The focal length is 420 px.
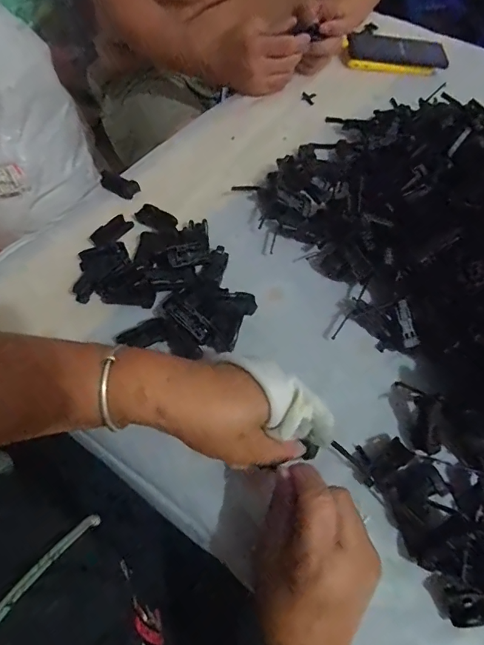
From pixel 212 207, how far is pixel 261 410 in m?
0.30

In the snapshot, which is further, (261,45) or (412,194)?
(261,45)

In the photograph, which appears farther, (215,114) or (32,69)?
(32,69)

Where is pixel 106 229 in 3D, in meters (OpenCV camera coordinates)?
(-0.146, -0.100, 0.450)

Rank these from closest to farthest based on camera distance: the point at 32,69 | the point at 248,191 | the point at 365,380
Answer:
the point at 365,380
the point at 248,191
the point at 32,69

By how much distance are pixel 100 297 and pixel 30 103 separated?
697 mm

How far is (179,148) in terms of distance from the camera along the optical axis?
533mm

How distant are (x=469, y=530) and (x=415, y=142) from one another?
42.9cm

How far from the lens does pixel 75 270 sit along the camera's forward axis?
0.43 metres

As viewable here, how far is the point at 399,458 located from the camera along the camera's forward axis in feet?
1.12

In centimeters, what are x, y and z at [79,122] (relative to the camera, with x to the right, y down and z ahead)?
(-39.3, -48.2, 101.3)

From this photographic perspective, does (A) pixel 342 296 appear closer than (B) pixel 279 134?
Yes

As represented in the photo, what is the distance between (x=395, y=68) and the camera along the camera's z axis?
0.68 meters

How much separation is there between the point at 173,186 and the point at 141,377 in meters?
0.31

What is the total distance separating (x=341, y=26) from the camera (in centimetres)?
58.8

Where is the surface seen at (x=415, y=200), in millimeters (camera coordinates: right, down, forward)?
(179, -126, 433)

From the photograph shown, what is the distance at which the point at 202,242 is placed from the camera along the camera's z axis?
44.9 centimetres

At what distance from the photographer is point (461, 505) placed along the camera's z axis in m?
0.33

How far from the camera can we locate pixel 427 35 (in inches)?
28.44

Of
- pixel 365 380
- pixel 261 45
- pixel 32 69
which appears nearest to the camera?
pixel 365 380

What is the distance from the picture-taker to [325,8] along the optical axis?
0.62 meters

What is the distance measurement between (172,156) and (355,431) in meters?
0.39

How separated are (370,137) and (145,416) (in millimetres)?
468
